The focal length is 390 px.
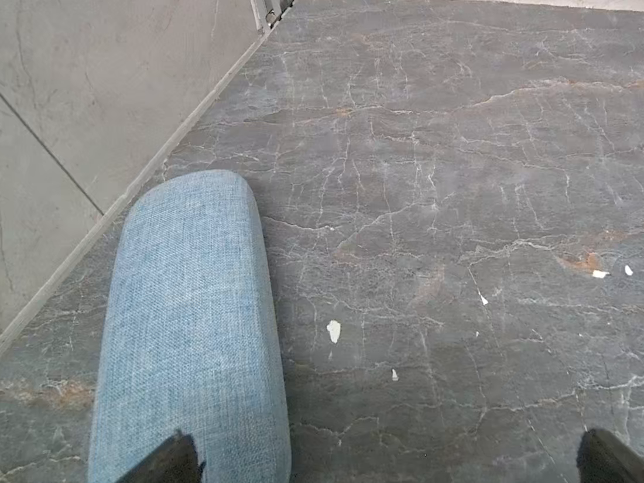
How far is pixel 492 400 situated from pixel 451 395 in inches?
0.65

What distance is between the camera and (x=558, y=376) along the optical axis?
149 mm

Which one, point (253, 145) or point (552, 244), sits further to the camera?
point (253, 145)

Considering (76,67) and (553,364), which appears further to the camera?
(76,67)

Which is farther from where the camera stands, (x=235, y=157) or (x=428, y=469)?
(x=235, y=157)

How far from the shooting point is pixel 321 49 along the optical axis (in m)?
0.337

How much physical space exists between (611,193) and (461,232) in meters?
0.090

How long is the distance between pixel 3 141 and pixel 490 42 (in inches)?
13.23

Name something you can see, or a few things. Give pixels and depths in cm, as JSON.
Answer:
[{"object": "blue umbrella", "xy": [191, 328], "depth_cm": 15.6}]

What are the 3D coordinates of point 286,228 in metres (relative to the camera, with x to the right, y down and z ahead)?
(-0.017, -0.007, 0.224)

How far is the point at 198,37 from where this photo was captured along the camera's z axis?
14.67 inches

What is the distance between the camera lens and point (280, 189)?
24.2 cm

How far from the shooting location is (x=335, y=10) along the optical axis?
37.5cm

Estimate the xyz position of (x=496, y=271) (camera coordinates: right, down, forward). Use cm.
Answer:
(8.7, 1.4, 18.3)

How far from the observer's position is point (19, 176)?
0.271 m

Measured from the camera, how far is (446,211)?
8.25 inches

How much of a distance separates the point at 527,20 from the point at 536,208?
209mm

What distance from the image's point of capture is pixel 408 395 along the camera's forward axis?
0.158 meters
